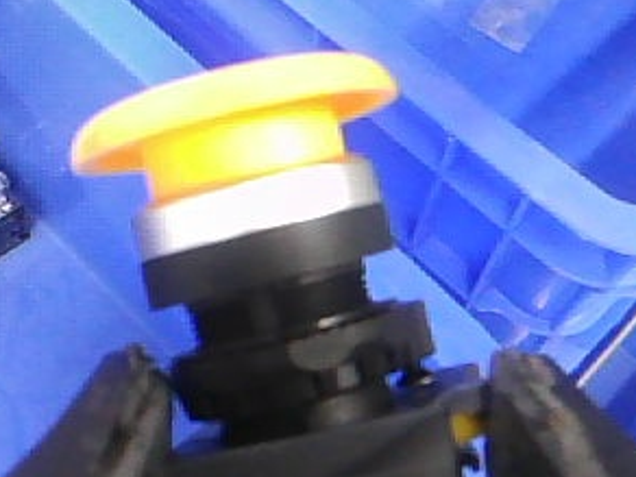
Of the two, point (325, 423) and point (107, 96), which is closest to the camera? Should be point (325, 423).
camera to point (526, 473) distance pls
I need it in cm. Round it. It's roughly 10 cm from the lens.
Please compute the straight-line distance between point (526, 473) and point (107, 96). I need it in cm. Round it. Roughly 23 cm.
camera distance: point (478, 46) less than point (194, 175)? True or false? False.
Can you tell how far point (408, 397) is from the camera, in cm? Round it. I'd estimate 11 cm.
Need depth of point (329, 208) from the camera. I need it in cm. Round it. Roughly 11 cm.
Not the pixel distance, the real one: how far is point (194, 175) from point (325, 423), in cm? Round it. It's about 3 cm.
